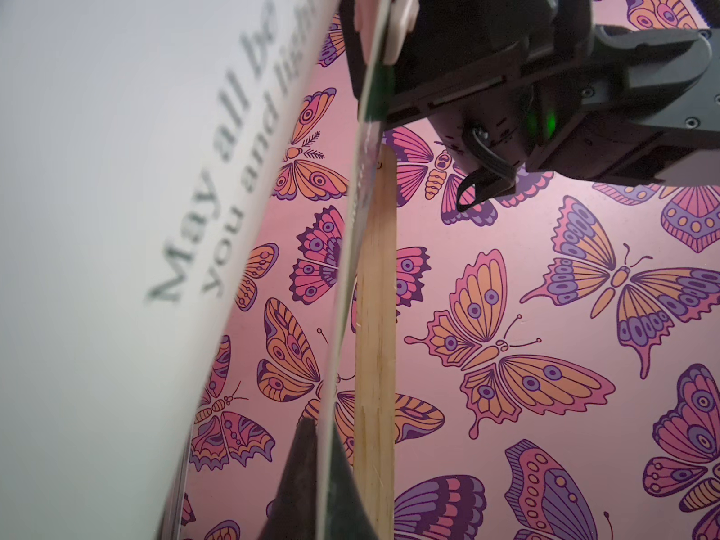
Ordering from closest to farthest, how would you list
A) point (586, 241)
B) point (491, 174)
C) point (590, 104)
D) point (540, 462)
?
point (590, 104)
point (491, 174)
point (540, 462)
point (586, 241)

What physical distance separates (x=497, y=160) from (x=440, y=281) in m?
0.319

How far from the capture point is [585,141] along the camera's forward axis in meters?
0.204

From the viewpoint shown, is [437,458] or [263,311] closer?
[437,458]

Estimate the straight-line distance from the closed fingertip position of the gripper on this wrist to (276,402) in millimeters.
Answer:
452

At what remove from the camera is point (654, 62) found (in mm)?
179

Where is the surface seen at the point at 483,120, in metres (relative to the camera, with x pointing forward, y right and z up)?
(0.169, 0.063, 0.074)

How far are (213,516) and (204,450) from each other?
0.315 feet

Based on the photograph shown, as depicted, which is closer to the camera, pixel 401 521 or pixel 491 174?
pixel 491 174

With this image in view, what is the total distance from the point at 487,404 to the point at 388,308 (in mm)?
335

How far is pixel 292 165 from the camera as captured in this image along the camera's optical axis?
56.2 centimetres

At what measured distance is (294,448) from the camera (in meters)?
0.079

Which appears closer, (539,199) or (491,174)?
(491,174)

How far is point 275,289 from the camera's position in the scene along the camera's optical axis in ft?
1.736

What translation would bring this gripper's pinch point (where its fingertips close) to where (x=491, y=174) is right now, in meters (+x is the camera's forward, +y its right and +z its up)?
(0.127, 0.102, 0.111)

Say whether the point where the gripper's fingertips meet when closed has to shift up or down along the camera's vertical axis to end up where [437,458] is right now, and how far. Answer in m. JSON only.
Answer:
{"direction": "down", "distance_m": 0.208}

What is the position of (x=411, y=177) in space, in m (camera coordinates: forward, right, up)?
(0.537, 0.084, 0.151)

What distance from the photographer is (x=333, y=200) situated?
21.40 inches

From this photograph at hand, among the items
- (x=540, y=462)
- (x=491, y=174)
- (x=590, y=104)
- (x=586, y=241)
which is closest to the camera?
(x=590, y=104)

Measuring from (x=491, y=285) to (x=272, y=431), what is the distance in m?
0.414

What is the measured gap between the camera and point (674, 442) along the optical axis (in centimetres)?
44.8

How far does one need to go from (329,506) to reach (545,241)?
1.736 feet

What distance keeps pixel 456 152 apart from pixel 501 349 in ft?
1.194

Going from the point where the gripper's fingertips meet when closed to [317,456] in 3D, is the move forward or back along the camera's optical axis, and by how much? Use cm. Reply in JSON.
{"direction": "back", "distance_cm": 2.0}

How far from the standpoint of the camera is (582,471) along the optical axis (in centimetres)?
45.1

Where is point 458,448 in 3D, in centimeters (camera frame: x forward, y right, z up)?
(46.6, 13.8, -24.1)

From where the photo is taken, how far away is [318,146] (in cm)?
56.1
